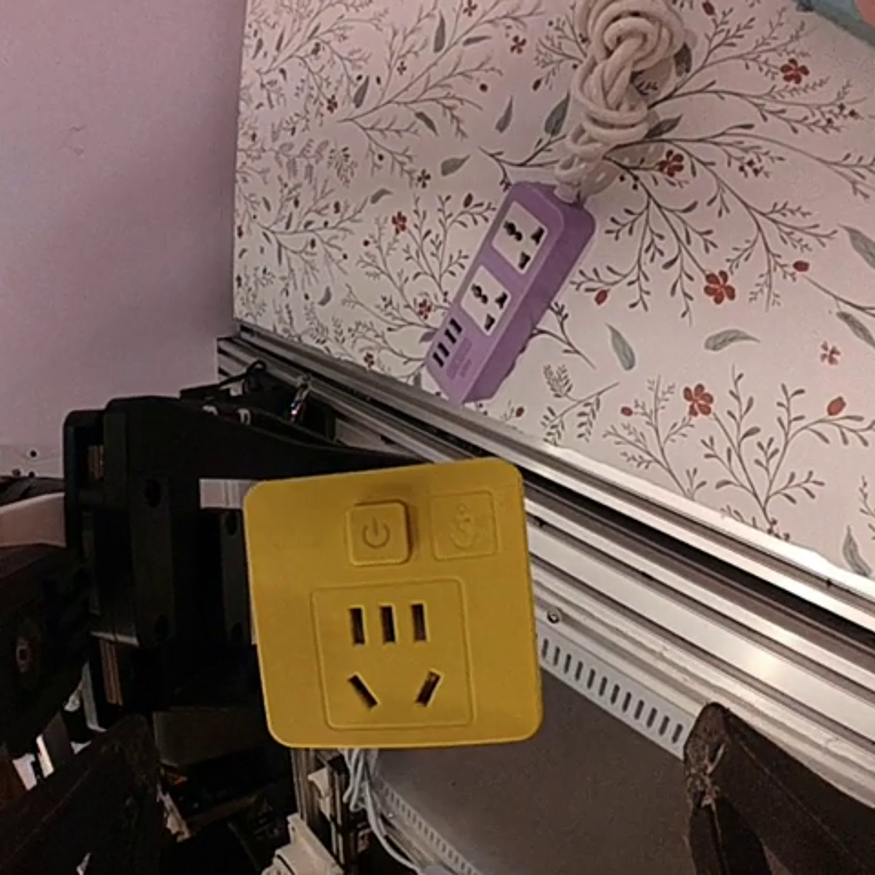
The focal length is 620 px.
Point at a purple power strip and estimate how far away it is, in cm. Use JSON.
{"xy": [540, 236], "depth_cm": 34.7}
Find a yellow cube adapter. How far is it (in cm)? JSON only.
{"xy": [394, 587], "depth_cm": 12.6}
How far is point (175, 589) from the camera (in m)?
0.176
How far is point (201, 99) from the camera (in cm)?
69.9
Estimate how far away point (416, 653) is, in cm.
12.4
